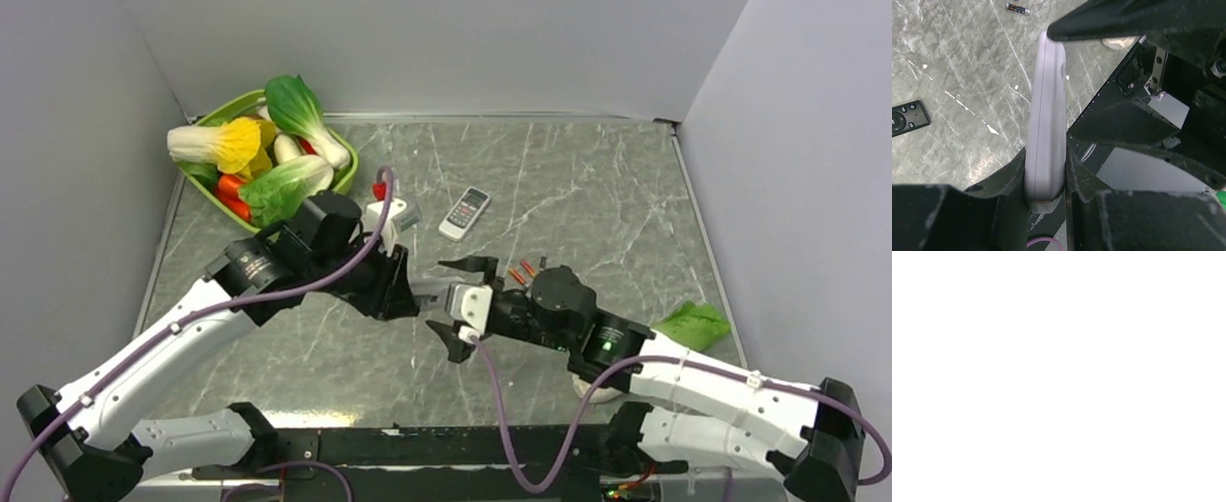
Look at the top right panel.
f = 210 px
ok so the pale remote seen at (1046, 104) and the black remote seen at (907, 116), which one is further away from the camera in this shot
The black remote
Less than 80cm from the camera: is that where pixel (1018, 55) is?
Yep
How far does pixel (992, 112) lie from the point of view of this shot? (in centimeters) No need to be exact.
35cm
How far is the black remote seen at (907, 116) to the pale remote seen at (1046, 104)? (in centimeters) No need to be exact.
27cm
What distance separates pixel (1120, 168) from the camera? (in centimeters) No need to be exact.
49cm
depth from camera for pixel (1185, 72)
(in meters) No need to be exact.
0.16m
